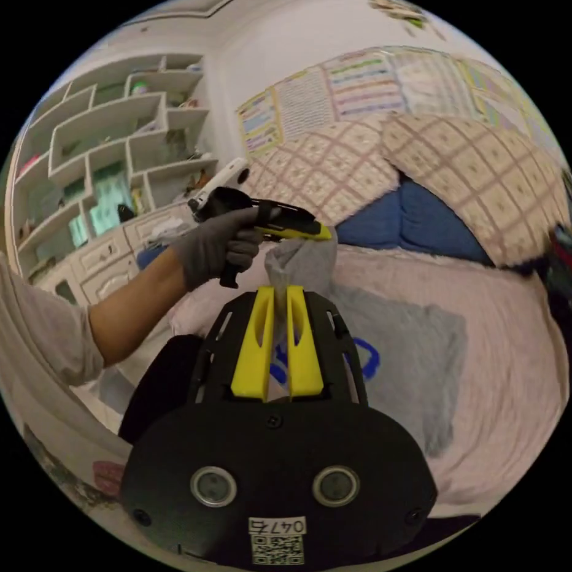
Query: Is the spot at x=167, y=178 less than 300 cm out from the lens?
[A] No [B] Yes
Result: [B] Yes
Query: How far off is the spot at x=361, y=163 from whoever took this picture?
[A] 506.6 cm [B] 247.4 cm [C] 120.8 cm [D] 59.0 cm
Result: [D] 59.0 cm
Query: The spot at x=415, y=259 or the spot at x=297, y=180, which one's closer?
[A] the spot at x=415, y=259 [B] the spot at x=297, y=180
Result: [A] the spot at x=415, y=259
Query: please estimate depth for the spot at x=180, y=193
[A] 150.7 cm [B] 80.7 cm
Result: [A] 150.7 cm
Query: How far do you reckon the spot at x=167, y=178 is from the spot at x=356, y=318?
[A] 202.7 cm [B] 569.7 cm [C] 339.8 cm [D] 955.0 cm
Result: [A] 202.7 cm
